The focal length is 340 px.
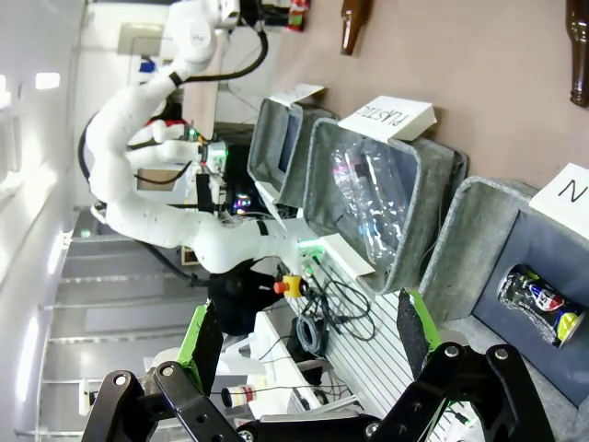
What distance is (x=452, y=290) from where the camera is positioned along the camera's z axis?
35.3 centimetres

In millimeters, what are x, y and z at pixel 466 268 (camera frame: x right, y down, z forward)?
(197, 42, 337)

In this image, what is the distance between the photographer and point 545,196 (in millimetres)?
192

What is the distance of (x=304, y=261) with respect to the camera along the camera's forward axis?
3.216ft

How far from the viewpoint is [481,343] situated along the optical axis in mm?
326

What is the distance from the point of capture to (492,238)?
311 millimetres

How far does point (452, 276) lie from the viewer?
1.121ft

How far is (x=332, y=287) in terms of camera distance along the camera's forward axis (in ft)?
3.033

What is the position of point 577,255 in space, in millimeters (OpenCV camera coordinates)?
(271, 23, 230)

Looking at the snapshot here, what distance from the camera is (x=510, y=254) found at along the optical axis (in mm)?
312

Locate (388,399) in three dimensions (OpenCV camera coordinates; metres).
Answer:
(0.222, 0.375, 0.663)

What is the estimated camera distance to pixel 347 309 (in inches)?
33.28
